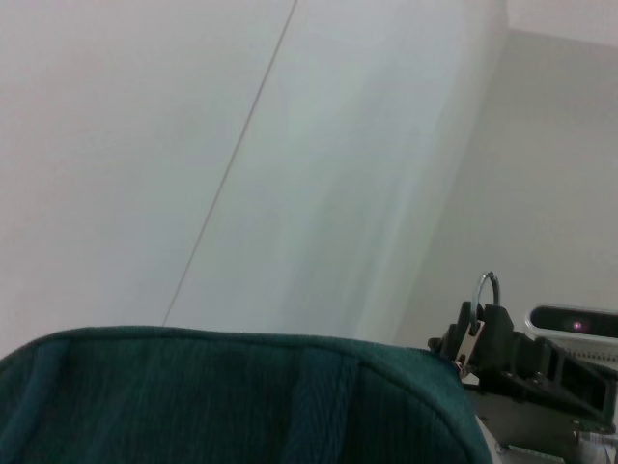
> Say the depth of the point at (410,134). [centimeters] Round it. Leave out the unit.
113
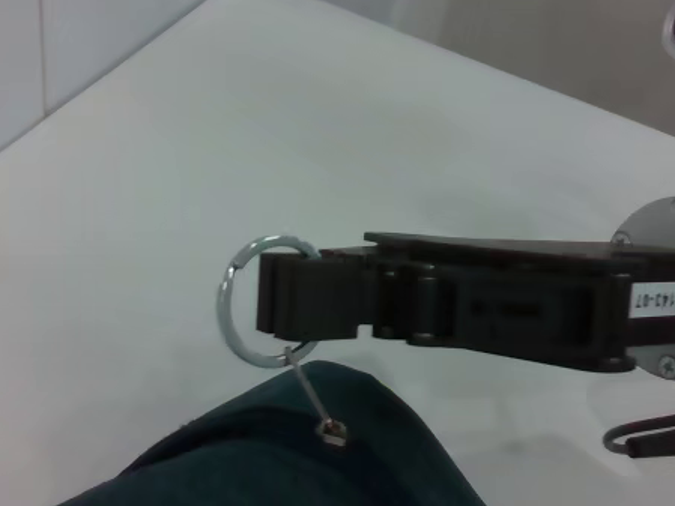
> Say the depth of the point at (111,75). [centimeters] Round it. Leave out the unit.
58
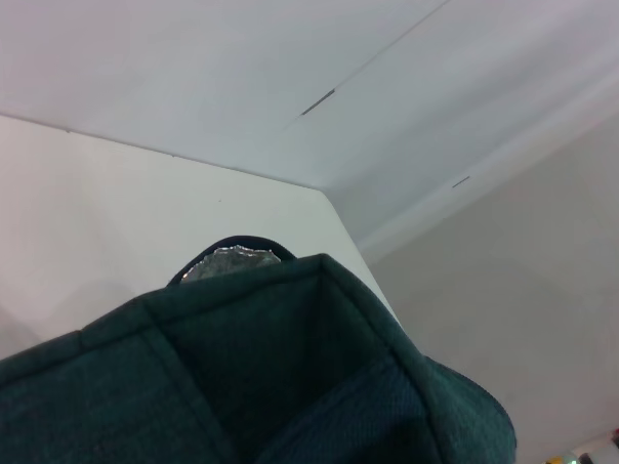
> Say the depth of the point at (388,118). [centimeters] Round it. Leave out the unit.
75
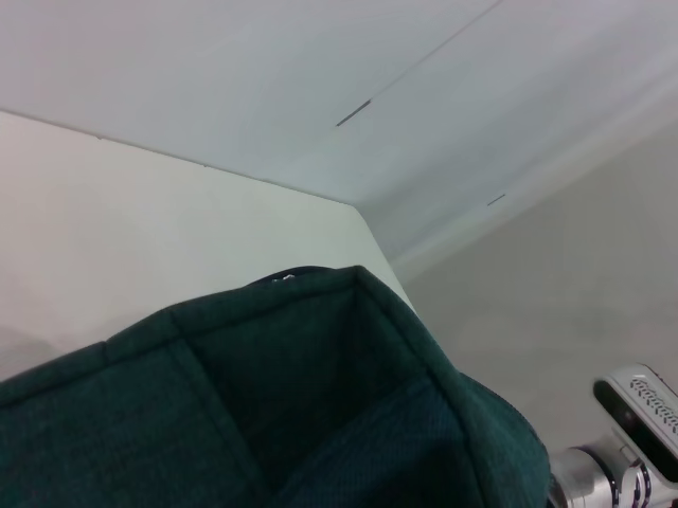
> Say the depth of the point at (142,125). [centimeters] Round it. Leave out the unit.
47
